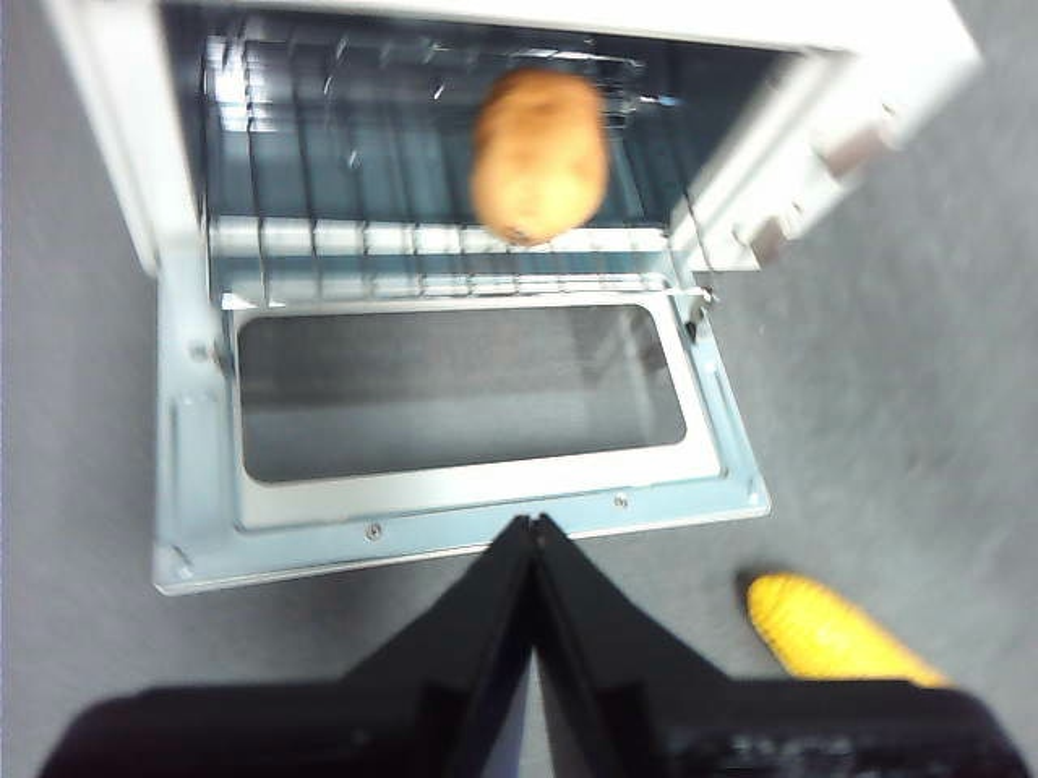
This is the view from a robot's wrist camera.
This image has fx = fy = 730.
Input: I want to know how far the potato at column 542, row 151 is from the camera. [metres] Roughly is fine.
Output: About 0.32 metres.
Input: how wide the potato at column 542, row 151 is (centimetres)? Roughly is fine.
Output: Close to 6 centimetres.
